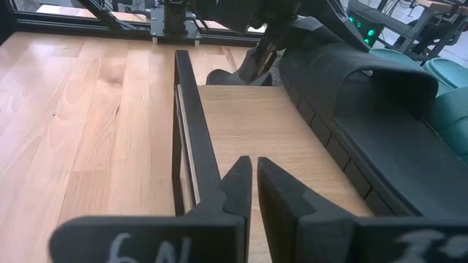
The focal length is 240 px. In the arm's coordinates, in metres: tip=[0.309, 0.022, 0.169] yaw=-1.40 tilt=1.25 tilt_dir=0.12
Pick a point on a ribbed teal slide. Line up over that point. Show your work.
Ribbed teal slide: at (450, 73)
Going straight down, the gripper lands: below the picture
Gap right in the picture ≈ 0.250 m
Gap up in the picture ≈ 0.190 m
Picture right, in the arm's axes = (cos(yaw), sin(yaw)) = (cos(-1.40), sin(-1.40)) = (0.170, -0.985)
Picture up, in the arm's axes = (-sin(yaw), cos(yaw)) = (0.985, 0.170)
Move = gap right · picture right + gap up · picture up = 0.250 · (0.170, -0.985) + 0.190 · (0.985, 0.170) = (0.230, -0.214) m
Goal = tip + move = (0.309, 0.022) + (0.230, -0.214) = (0.539, -0.192) m
Length of the move = √(0.230² + (-0.214)²) = 0.314 m
Lined up before the move (within 0.02 m)? 0.314 ≥ 0.02, so no
